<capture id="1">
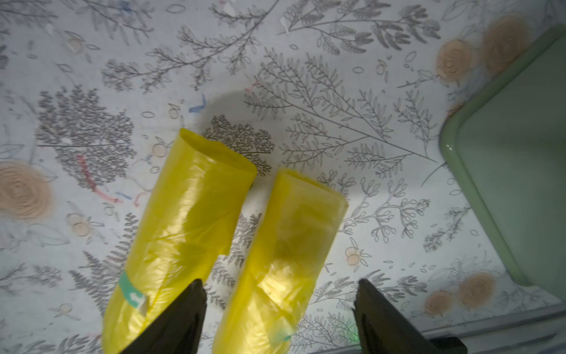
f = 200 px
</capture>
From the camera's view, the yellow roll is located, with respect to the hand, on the left.
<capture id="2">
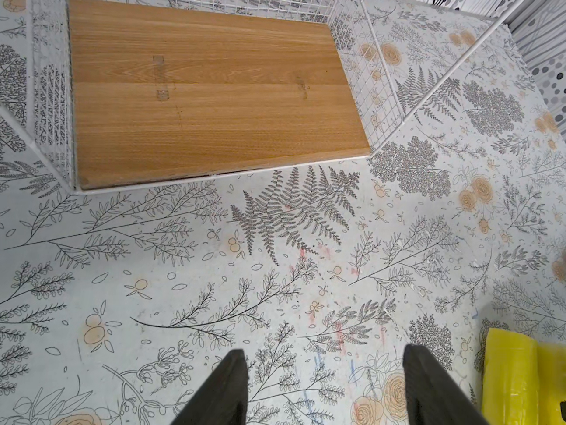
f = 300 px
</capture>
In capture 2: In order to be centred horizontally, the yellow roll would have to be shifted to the left.
